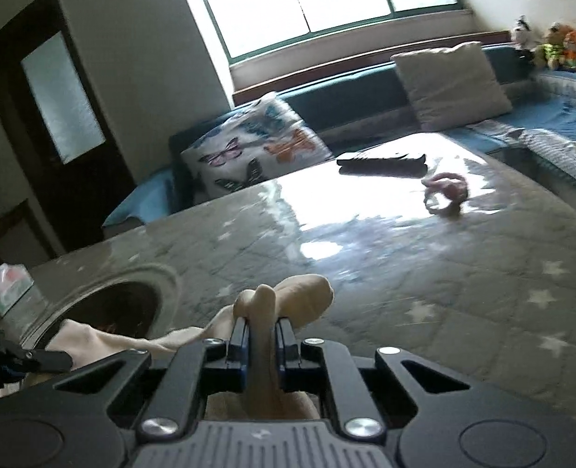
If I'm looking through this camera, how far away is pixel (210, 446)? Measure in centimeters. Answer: about 5.0cm
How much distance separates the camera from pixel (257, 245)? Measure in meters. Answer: about 0.451m
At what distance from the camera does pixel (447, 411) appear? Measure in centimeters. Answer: about 5.8cm
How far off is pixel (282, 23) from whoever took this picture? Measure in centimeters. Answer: about 236.8cm
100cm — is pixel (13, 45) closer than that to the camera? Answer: no
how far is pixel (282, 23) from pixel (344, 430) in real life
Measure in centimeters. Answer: about 286.1cm
